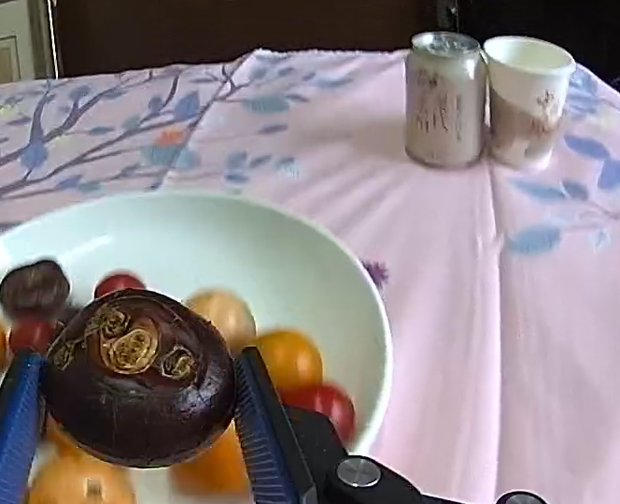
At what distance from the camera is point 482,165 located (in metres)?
0.44

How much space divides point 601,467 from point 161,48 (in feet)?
3.84

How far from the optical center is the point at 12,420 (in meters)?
0.08

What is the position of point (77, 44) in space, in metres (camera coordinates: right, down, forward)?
(-0.502, -0.468, 1.153)

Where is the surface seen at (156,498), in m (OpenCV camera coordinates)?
(-0.059, 0.104, 0.220)

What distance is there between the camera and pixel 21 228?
0.33 meters

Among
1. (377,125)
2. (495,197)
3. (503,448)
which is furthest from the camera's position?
(377,125)

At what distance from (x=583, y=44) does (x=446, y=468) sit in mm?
1059

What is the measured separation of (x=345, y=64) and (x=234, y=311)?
0.41m

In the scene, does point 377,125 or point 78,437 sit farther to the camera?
point 377,125

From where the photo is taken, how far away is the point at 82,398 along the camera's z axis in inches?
4.12

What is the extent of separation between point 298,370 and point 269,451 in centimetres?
14.8

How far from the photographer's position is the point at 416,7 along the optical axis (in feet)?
3.62

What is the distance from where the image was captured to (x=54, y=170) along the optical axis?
462 mm

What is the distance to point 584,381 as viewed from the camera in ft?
0.86

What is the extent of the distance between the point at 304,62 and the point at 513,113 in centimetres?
29.2

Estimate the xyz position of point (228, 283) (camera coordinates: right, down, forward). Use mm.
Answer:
(-46, 18, 326)

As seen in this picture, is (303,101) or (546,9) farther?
(546,9)

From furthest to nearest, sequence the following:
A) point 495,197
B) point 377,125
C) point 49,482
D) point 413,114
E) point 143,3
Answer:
point 143,3
point 377,125
point 413,114
point 495,197
point 49,482

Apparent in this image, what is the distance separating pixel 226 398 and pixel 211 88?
19.80 inches

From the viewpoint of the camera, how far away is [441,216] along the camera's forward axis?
387 millimetres

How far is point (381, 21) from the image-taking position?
1.12m

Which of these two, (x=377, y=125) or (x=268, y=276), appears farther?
(x=377, y=125)
